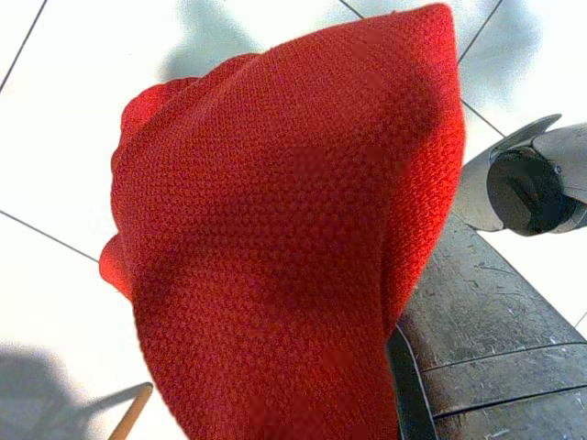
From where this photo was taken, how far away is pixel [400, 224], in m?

0.063 metres.

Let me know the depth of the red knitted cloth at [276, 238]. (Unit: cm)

6.0 centimetres.

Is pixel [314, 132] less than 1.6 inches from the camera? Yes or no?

No.

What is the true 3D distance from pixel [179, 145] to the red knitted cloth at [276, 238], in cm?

3.1 centimetres.

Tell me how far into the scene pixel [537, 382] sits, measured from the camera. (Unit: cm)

9.1 centimetres.

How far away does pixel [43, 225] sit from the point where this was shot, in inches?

23.3 inches.

